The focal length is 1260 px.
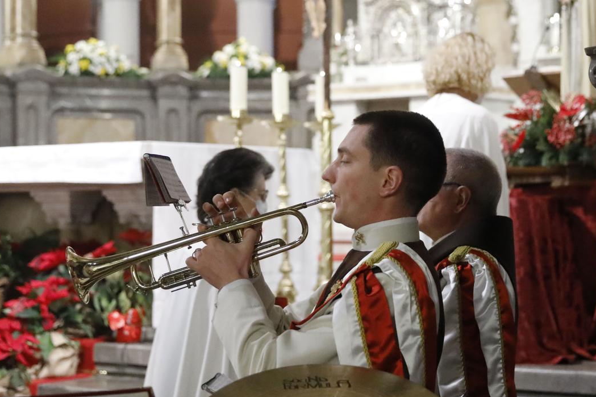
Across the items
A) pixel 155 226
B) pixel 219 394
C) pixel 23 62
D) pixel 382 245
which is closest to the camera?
pixel 219 394

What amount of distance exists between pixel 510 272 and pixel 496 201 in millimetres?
211

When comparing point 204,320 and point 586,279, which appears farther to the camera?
point 586,279

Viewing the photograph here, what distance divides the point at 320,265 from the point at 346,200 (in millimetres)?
4647

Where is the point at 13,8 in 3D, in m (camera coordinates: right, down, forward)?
(-2.80, -1.87, 12.53)

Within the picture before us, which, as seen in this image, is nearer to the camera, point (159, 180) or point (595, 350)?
point (159, 180)

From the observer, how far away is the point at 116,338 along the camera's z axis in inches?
236

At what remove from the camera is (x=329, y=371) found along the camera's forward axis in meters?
1.82

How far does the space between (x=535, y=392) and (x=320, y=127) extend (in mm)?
1947

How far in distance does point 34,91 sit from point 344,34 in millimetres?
3079

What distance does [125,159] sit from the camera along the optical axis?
5731mm

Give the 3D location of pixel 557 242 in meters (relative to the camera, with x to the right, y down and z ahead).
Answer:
(1.22, 0.21, 5.85)

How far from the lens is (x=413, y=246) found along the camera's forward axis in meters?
2.38

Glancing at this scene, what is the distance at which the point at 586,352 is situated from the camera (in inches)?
222

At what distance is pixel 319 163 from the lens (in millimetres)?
7694

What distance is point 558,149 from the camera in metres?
5.93

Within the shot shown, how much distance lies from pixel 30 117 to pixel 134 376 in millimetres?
7013

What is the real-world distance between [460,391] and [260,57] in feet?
33.3

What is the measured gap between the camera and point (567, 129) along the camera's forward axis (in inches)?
232

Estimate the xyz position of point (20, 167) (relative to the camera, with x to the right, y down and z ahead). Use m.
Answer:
(-1.33, -0.15, 6.10)

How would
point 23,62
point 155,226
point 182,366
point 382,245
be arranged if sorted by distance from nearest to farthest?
1. point 382,245
2. point 182,366
3. point 155,226
4. point 23,62

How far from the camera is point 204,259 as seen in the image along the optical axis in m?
2.37

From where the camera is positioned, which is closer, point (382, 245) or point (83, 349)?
point (382, 245)
